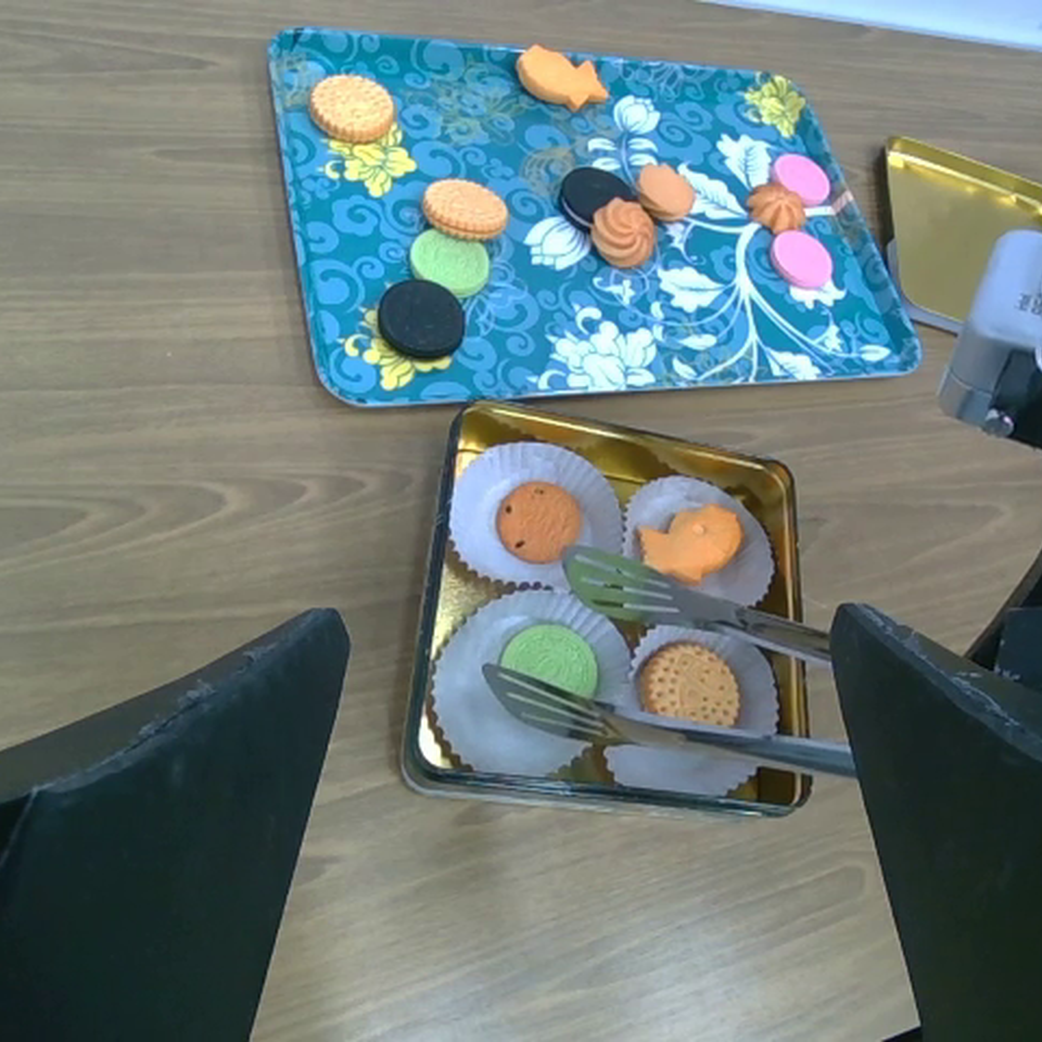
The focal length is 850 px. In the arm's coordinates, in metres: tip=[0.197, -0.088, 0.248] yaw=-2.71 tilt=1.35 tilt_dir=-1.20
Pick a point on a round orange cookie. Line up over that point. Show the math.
Round orange cookie: pixel (687, 682)
Going straight down, the gripper lands at: (431, 813)
Gap right in the picture: about 0.112 m
Gap up in the picture: about 0.061 m
Picture right, in the arm's axes = (cos(yaw), sin(yaw)) = (cos(-2.71), sin(-2.71)) = (-0.908, -0.418)
Picture up, in the arm's axes = (-sin(yaw), cos(yaw)) = (0.418, -0.908)
Move = gap right * picture right + gap up * picture up = 0.112 * (-0.908, -0.418) + 0.061 * (0.418, -0.908) = (-0.076, -0.102) m
Target = tip + move = (0.197, -0.088) + (-0.076, -0.102) = (0.121, -0.190) m
Distance to move = sqrt((-0.076)^2 + (-0.102)^2) = 0.127 m
Lined up already (within 0.02 m)? 0.127 >= 0.02, so no
